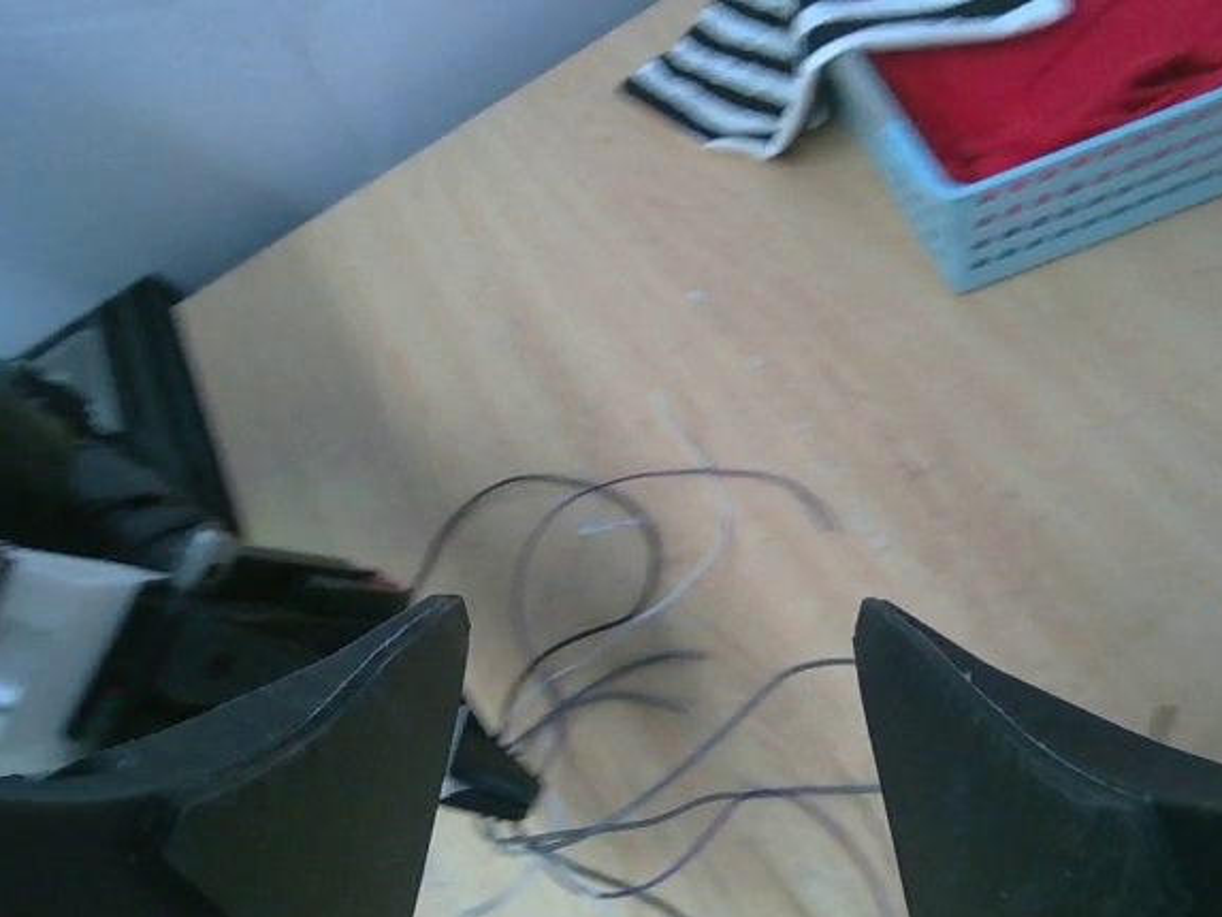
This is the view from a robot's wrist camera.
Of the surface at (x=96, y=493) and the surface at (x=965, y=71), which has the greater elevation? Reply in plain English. The surface at (x=96, y=493) is higher.
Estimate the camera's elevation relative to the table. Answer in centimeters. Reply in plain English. It's 37.8 centimetres up.
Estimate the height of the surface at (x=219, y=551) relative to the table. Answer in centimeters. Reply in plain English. Its height is 20.7 centimetres.
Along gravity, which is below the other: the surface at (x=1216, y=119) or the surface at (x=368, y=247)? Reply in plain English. The surface at (x=368, y=247) is lower.
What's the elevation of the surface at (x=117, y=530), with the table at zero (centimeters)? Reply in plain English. Its height is 19.3 centimetres.
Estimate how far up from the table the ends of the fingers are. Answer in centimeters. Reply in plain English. The tips are 24.5 centimetres up.
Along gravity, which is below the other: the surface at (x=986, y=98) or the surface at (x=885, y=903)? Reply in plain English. It's the surface at (x=885, y=903).
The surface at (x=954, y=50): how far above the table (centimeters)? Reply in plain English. Its height is 6.2 centimetres.
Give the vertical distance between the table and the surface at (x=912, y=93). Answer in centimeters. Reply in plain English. It's 5.2 centimetres up.
